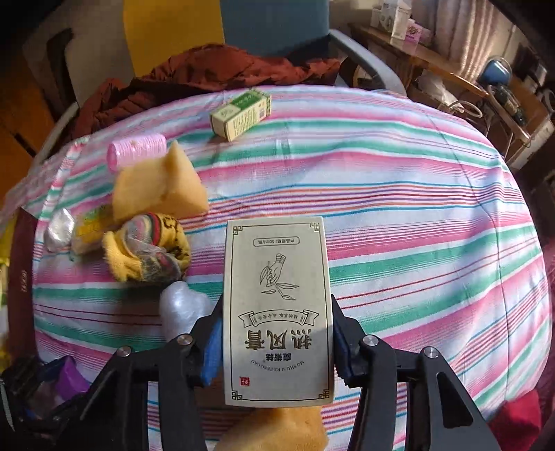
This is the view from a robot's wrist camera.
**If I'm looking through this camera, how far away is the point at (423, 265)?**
Maybe 16.0 cm.

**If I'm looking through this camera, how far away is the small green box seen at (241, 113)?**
Maybe 19.8 cm.

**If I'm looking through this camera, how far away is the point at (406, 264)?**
Maybe 16.2 cm.

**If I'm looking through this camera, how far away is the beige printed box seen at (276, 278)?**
Maybe 10.0 cm.

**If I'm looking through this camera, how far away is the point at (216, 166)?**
Maybe 20.5 cm.

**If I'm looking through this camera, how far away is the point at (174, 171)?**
Maybe 14.1 cm.

